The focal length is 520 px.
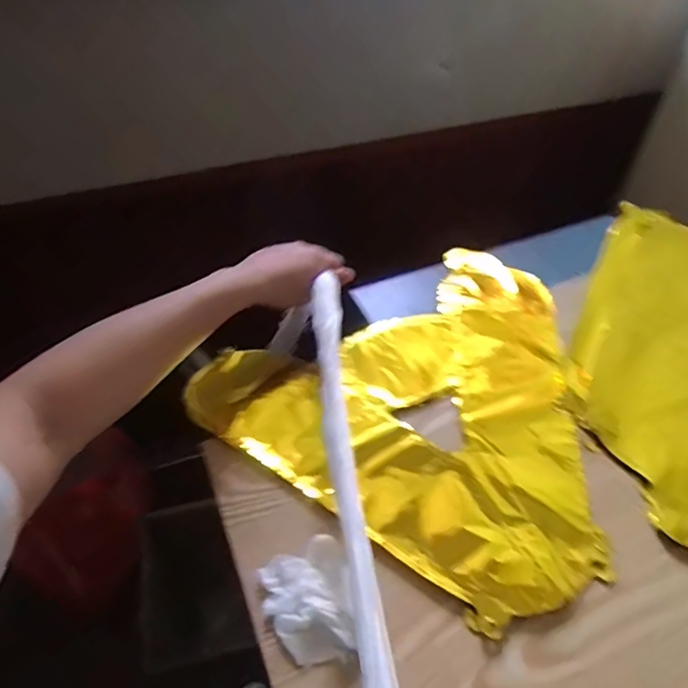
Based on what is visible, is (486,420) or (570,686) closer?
(570,686)

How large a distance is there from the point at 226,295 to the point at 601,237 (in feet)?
1.619

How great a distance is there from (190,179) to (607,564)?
2.579 ft

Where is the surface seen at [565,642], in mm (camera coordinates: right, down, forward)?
(154, 208, 362)

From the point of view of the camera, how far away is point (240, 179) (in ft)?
2.993

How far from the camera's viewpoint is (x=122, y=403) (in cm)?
40.1

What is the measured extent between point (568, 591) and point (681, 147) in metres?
0.842

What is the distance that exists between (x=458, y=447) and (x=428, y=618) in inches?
5.62

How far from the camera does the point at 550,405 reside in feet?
1.600

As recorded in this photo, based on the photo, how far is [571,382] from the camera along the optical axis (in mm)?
503

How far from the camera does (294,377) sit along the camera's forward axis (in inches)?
20.85

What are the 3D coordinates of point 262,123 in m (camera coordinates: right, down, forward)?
(-0.162, -0.438, 1.032)

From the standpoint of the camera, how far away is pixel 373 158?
1020 millimetres

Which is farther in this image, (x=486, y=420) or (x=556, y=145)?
(x=556, y=145)

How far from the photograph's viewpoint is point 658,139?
930 millimetres

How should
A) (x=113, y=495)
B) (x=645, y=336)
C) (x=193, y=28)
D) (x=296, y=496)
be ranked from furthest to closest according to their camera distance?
(x=113, y=495) → (x=193, y=28) → (x=645, y=336) → (x=296, y=496)

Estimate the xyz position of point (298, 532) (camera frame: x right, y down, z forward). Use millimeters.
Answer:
(-36, 150, 412)

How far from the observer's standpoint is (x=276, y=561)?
394mm

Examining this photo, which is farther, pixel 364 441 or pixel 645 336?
pixel 645 336

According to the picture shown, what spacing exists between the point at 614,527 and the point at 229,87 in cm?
88.4

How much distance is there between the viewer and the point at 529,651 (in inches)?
14.15

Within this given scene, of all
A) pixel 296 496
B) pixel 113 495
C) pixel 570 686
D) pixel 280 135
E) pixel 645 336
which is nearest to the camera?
pixel 570 686

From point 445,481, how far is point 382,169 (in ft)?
2.530
